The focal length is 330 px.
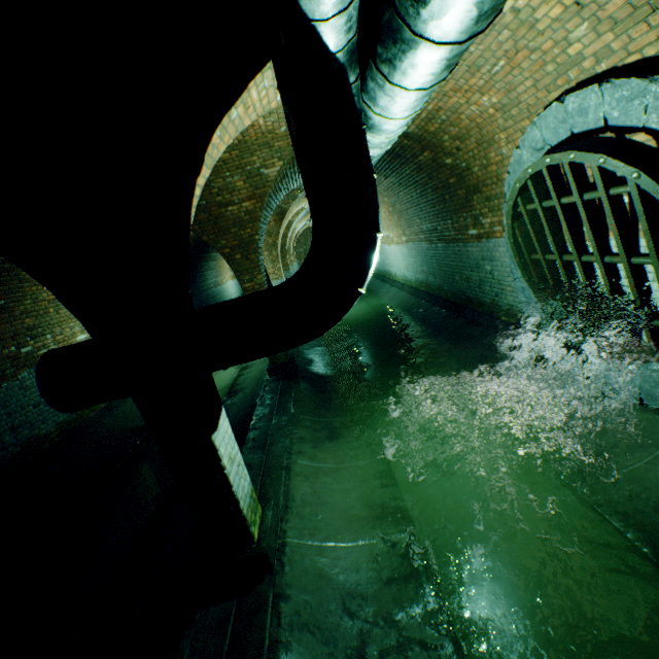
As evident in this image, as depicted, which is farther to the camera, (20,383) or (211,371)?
(20,383)

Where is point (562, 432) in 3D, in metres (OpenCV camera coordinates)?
(2.86, 1.27, 4.05)

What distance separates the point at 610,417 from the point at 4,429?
31.1 ft

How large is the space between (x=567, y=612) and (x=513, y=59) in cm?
501

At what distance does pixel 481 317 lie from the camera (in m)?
7.32

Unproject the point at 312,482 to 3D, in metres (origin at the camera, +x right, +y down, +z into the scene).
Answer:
(-0.21, 1.93, 4.16)

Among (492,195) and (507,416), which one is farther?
(492,195)

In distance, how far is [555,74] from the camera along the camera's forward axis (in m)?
3.29

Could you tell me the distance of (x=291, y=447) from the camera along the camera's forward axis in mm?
4770

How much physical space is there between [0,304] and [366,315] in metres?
10.3

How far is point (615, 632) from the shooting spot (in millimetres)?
2328

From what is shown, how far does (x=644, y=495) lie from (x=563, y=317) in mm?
2362

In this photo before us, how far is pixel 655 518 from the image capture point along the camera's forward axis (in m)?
2.84

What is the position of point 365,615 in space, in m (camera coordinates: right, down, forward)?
(0.29, 2.33, 2.69)

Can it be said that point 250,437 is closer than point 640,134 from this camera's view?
No

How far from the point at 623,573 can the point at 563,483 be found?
0.91 metres

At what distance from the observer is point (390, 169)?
26.9 ft

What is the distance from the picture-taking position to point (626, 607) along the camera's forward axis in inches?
96.3

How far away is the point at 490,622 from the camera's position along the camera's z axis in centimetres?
258

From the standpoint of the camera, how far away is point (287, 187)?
7.83 metres

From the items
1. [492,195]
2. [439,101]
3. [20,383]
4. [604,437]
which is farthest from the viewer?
[20,383]

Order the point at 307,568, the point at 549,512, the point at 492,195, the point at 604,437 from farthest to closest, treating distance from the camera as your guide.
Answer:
the point at 492,195, the point at 604,437, the point at 549,512, the point at 307,568

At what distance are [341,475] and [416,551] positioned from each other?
1.39 meters
